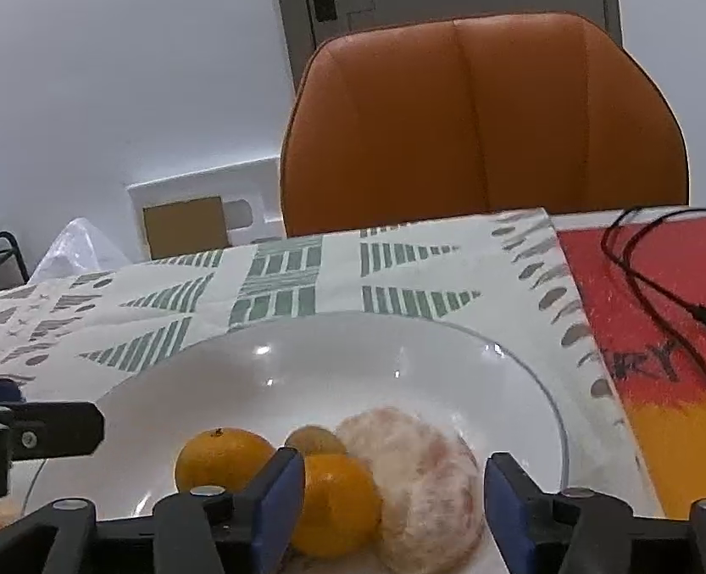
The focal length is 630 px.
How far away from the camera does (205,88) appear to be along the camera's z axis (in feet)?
5.386

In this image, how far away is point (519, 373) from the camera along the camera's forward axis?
0.239 m

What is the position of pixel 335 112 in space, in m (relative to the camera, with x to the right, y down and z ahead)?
(-0.021, -0.196, 0.692)

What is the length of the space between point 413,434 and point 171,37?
1.621 meters

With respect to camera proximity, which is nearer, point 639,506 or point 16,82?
point 639,506

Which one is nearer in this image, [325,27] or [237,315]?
[237,315]

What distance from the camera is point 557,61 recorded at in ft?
2.308

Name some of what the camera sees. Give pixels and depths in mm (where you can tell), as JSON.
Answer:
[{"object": "small brownish fruit", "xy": [314, 437]}, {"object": "peeled citrus", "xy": [429, 499], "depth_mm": 206}]

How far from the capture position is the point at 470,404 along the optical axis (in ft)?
0.812

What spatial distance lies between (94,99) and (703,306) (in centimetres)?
173.6

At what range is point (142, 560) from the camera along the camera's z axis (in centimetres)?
8.4

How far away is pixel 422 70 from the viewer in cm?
72.2

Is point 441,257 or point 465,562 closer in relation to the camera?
point 465,562

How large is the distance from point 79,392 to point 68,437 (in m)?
0.173

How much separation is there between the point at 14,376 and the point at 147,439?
16.8 centimetres

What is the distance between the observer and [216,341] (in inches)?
12.05

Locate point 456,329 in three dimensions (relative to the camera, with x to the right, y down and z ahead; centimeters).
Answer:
(4.5, 1.8, 27.5)

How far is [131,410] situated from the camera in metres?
0.275
